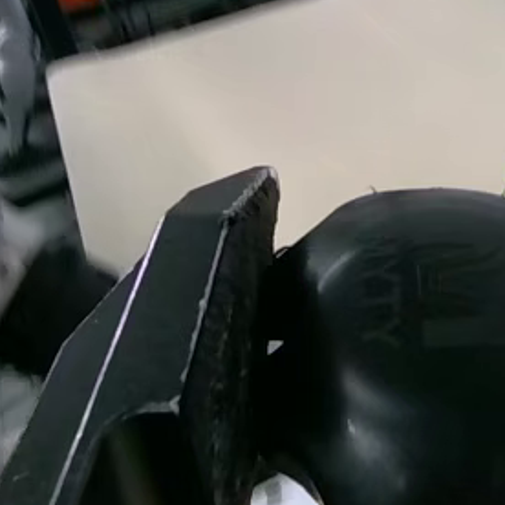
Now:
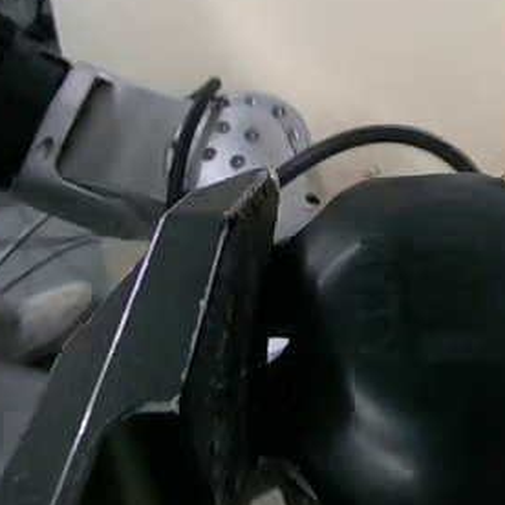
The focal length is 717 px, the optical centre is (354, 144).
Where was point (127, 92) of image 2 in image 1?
hidden
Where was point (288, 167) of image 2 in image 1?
hidden
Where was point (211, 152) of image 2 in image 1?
hidden
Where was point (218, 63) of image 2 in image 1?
hidden
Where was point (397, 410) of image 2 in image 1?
on the gripper
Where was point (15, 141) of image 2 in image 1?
hidden
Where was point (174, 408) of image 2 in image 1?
on the gripper
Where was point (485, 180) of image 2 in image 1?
on the gripper
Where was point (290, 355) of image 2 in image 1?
on the gripper
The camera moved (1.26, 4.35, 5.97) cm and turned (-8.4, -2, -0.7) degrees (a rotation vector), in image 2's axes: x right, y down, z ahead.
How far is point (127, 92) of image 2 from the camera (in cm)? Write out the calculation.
Same point in image 1: hidden, so can't triangulate
Estimated depth ≈ 28.2 cm
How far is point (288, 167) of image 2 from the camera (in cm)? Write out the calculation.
Same point in image 1: hidden, so can't triangulate
Estimated depth ≈ 21.9 cm
